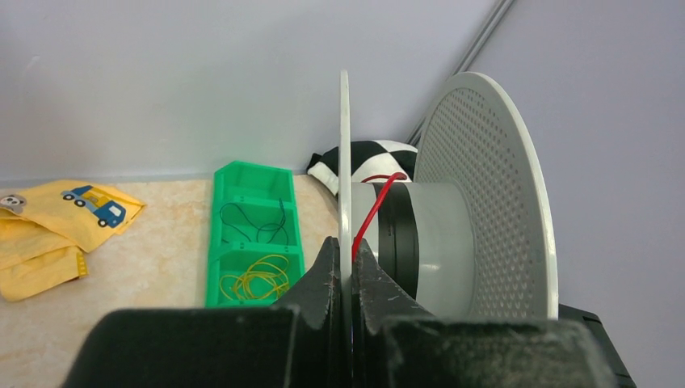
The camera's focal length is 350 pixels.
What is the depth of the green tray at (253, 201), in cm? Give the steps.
Physical size: about 18.6 cm
Edge pixels: (210, 233), (300, 239)
Size in pixels = sqrt((300 - 210)^2 + (239 - 233)^2) = 90 px
Depth = focal length * physical size / size in pixels = 350 * 18.6 / 90 = 72.3 cm
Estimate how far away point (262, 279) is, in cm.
72.4
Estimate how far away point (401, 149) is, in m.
0.96
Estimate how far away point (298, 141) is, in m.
0.95
